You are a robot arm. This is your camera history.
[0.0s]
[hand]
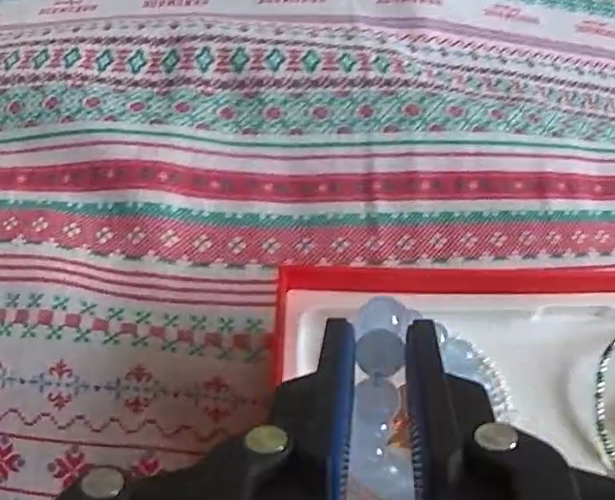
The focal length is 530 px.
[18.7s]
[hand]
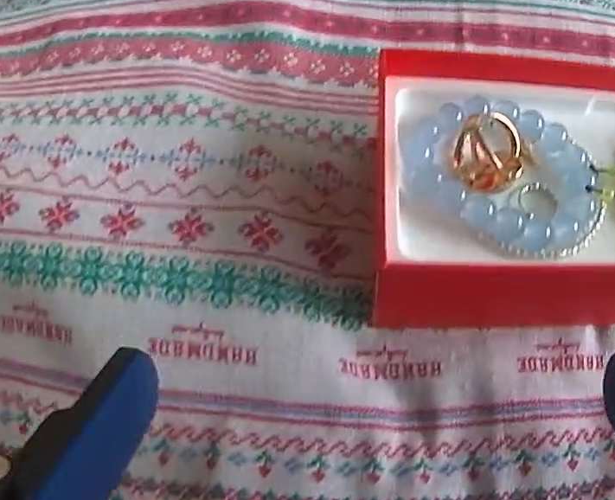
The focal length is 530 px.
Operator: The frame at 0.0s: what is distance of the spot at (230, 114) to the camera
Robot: The spot at (230, 114) appears at a camera distance of 0.246m.
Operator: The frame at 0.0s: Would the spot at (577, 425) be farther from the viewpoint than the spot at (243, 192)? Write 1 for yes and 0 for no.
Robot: 0
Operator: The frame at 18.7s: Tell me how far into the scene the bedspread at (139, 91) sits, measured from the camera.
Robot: From the lens, the bedspread at (139, 91) is about 0.237m away.
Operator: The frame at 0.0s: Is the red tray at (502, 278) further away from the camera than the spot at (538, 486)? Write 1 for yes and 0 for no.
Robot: 1
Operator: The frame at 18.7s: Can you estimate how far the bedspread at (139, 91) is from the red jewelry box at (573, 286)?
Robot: Measured in 3D, the distance from the red jewelry box at (573, 286) to the bedspread at (139, 91) is 0.204m.
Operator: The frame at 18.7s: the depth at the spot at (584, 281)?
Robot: The spot at (584, 281) appears at a camera distance of 0.155m.
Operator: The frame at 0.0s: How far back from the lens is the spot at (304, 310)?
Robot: Along the camera's viewing axis, the spot at (304, 310) is 0.172m out.
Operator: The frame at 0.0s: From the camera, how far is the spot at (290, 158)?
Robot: The camera's distance to the spot at (290, 158) comes out to 0.241m.
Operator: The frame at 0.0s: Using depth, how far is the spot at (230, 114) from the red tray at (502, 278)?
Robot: A straight line from the spot at (230, 114) to the red tray at (502, 278) would be 0.147m long.
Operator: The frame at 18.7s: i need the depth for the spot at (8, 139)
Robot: From where the picture was taken, the spot at (8, 139) is about 0.220m away.
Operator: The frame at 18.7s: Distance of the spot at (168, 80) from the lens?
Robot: Relative to the camera, the spot at (168, 80) sits at a depth of 0.236m.
